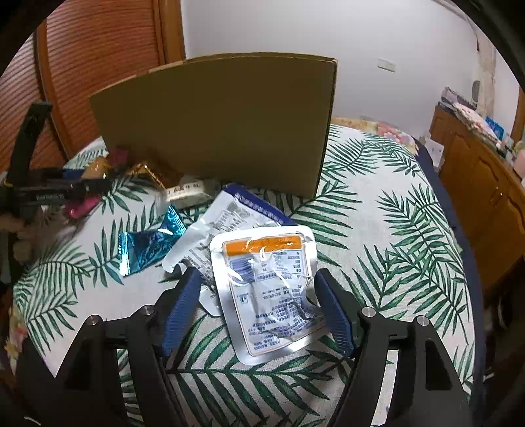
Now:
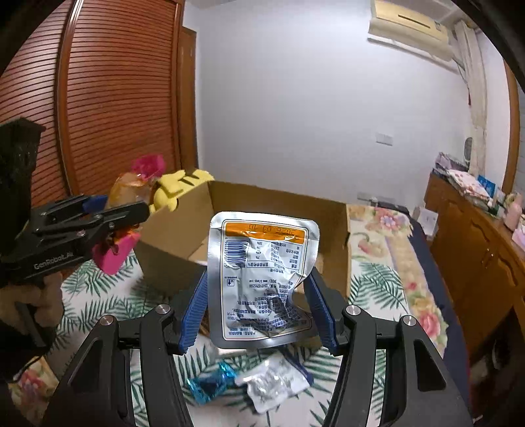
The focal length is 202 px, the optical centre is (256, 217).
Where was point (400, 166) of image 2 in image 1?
[404, 93]
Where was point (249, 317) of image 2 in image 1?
moved
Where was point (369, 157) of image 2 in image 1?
[370, 81]
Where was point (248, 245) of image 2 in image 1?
moved
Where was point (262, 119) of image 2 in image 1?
[255, 43]
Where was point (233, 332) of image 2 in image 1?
moved
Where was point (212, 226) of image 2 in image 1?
moved
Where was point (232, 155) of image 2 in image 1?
hidden
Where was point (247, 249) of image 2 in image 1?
moved
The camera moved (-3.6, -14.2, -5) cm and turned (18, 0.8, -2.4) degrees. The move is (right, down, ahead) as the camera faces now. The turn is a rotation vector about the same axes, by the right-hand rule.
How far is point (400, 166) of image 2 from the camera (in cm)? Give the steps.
Same point in image 1: (404, 93)
Lens distortion: too large to triangulate
Depth ≈ 158.0 cm
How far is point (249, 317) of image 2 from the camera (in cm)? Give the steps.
Same point in image 1: it moved, so can't triangulate
Depth ≈ 10.1 cm
